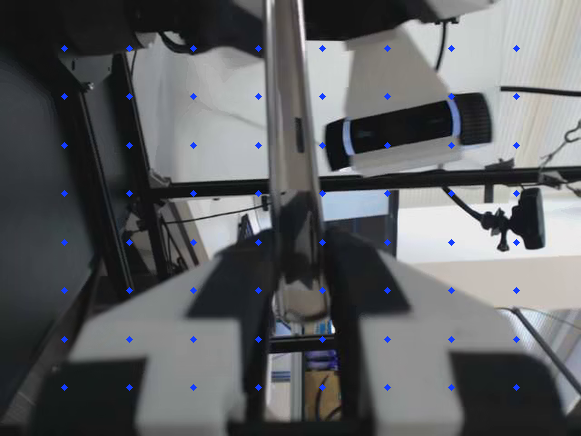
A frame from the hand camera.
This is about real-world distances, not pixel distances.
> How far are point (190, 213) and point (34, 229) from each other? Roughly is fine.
504 millimeters
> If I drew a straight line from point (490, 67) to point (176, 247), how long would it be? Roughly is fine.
632 millimeters
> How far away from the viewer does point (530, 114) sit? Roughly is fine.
1762 millimeters
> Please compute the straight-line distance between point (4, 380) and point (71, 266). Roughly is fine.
171 millimeters
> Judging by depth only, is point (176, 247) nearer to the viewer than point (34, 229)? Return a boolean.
false
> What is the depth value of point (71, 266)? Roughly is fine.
674 millimeters
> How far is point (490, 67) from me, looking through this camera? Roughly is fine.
946 millimeters
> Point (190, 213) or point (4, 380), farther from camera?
point (190, 213)
